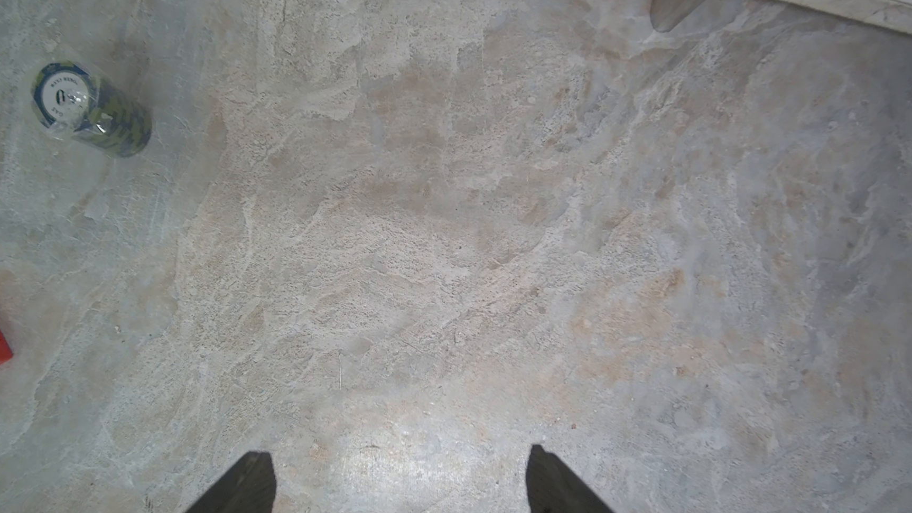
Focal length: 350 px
which way to nudge the arm for the plastic-wrapped chip roll, left or right
Format: JSON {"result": "left"}
Need depth of the plastic-wrapped chip roll from the camera. Answer in millimeters. Format: JSON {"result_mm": 199}
Report the plastic-wrapped chip roll's offset above or below the gripper's aim line in the gripper frame. Answer in millimeters. Format: JSON Positive means up. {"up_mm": 69}
